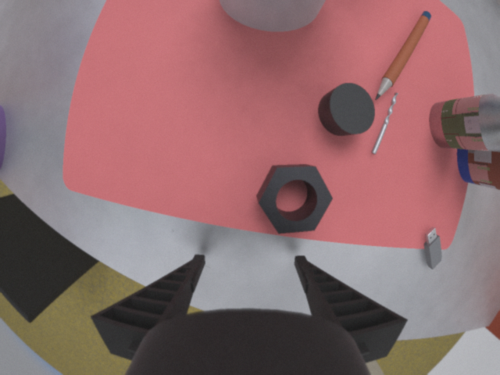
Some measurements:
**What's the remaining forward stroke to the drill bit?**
approximately 0.007 meters

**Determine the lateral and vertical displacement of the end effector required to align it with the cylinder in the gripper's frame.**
right: 0.057 meters, then up: 0.098 meters

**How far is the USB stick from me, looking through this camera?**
approximately 0.142 meters

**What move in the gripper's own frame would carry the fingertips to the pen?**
right: 0.122 meters, then up: 0.157 meters, then forward: 0.002 meters

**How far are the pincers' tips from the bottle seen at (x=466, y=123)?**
approximately 0.191 meters

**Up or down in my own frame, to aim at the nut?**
up

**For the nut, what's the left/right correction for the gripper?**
right: 0.037 meters

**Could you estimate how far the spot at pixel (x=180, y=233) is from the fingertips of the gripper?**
approximately 0.052 meters

